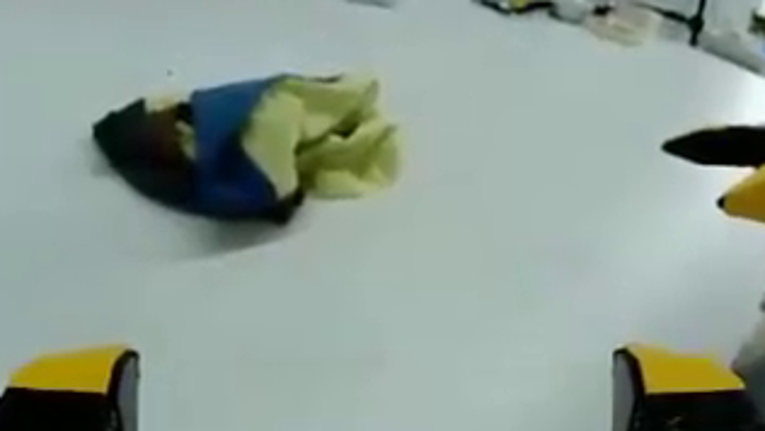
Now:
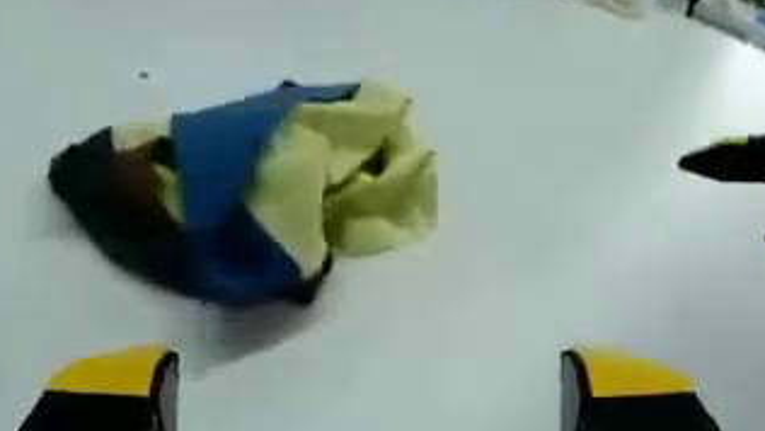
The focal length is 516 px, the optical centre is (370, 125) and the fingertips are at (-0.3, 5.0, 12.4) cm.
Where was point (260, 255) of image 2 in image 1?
[247, 177]
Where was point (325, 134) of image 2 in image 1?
[302, 100]
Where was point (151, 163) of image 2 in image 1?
[174, 121]
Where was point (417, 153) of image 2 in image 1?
[381, 125]
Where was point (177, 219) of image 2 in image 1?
[191, 157]
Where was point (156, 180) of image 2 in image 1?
[177, 132]
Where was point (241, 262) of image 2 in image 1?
[233, 181]
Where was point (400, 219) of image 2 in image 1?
[364, 174]
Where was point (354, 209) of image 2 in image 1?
[325, 163]
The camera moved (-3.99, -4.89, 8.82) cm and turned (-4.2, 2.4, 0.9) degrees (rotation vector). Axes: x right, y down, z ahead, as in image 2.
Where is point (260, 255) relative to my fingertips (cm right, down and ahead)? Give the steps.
Same point in image 1: (247, 177)
Lens distortion: small
Without the rotation = (247, 177) rotated by (4.2, -2.4, -0.9) degrees = (225, 141)
Disparity in y = 141 - 255 = -114 px
Pixels from centre = 141 - 125 = 16 px
Depth = (focal length * move down - pixels from centre * move ahead) / disparity = (516 * (-4.89) - 16 * 8.82) / (-114) = (-2523.24 - 141.12) / (-114) = -2664.36 / (-114) = 23.4 cm
Right of the camera ≈ -5.2 cm
Down from the camera ≈ 6.1 cm
Offset = (right, down, depth) - fingertips = (-5.2, 6.1, 23.4) - (-0.3, 5.0, 12.4) = (-4.9, 1.1, 11.0) cm
Would closing now pinch that exact spot? no
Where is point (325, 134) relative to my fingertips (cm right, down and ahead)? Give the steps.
Same point in image 1: (302, 100)
Lens distortion: small
Without the rotation = (302, 100) rotated by (4.2, -2.4, -0.9) degrees = (279, 63)
Disparity in y = 63 - 134 = -71 px
Pixels from centre = 63 - 125 = -62 px
Depth = (focal length * move down - pixels from centre * move ahead) / disparity = (516 * (-4.89) - (-62) * 8.82) / (-71) = (-2523.24 - (-546.84)) / (-71) = -1976.4 / (-71) = 27.8 cm
Right of the camera = (x - centre x) * depth / focal length = (325 - 370) * 27.8 / 516 = -2.4 cm
Down from the camera = (y - centre y) * depth / focal length = (134 - 125) * 27.8 / 516 = 0.5 cm
Offset = (right, down, depth) - fingertips = (-2.4, 0.5, 27.8) - (-0.3, 5.0, 12.4) = (-2.1, -4.5, 15.4) cm
Would closing now pinch that exact spot? no
